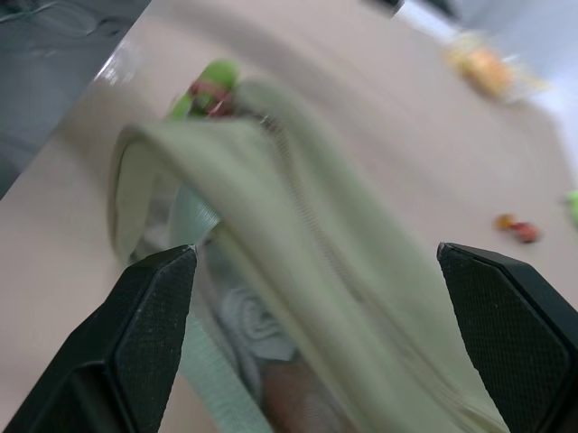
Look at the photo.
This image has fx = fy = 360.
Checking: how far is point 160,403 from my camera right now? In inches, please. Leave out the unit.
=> 2.9
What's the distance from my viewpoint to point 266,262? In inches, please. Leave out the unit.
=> 4.5
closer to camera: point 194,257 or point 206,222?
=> point 194,257
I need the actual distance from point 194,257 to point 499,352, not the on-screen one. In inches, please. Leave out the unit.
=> 3.0
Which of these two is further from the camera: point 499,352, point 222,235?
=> point 222,235
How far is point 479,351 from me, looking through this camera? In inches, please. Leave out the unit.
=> 3.3
